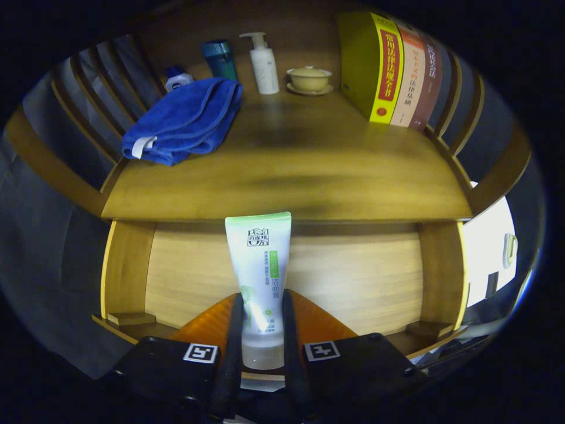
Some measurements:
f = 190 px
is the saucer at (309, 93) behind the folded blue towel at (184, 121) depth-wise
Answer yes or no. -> yes
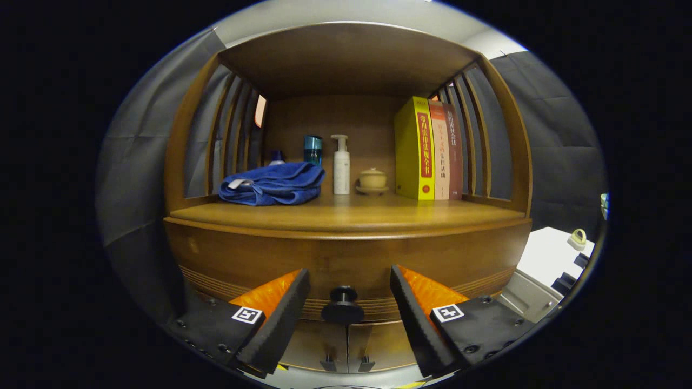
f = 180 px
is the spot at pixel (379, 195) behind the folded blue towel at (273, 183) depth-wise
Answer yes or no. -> yes
